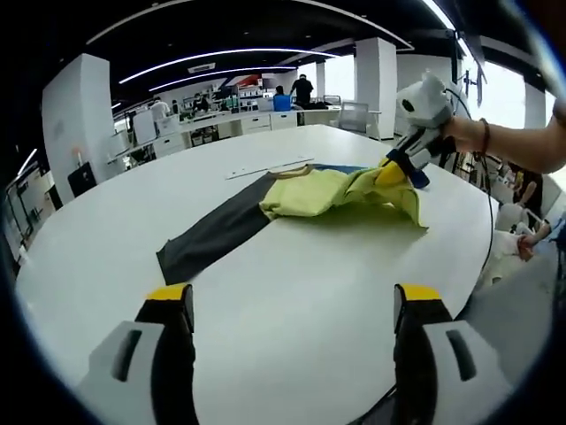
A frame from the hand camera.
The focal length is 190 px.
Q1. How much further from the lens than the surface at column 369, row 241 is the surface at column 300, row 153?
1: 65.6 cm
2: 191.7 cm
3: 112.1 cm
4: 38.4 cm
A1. 4

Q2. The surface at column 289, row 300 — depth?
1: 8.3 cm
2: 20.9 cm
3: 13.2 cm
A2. 2

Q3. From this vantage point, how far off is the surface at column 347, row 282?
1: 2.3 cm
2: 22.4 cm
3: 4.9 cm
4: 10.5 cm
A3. 2

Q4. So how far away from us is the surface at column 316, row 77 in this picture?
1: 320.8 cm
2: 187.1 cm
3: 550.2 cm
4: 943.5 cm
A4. 3

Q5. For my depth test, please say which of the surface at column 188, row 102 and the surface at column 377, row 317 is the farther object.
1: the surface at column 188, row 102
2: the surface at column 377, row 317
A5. 1

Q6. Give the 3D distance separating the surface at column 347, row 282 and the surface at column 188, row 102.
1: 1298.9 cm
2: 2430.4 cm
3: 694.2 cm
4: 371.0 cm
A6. 3

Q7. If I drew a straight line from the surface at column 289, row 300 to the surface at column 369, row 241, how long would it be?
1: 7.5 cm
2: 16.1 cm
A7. 2

